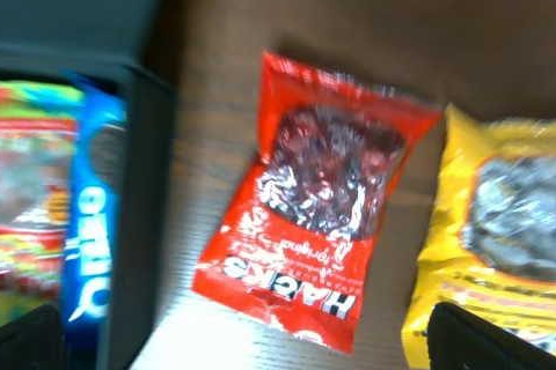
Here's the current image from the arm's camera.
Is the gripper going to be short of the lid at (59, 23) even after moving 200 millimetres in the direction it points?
nope
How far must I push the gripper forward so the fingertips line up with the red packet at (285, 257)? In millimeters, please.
129 millimetres
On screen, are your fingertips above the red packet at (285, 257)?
nope
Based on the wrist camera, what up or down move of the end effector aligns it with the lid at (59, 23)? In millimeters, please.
73 millimetres up
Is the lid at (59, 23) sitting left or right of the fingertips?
left
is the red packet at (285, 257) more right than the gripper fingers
yep
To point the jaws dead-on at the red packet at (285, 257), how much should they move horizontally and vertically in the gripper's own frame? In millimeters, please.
28 millimetres right; 63 millimetres down
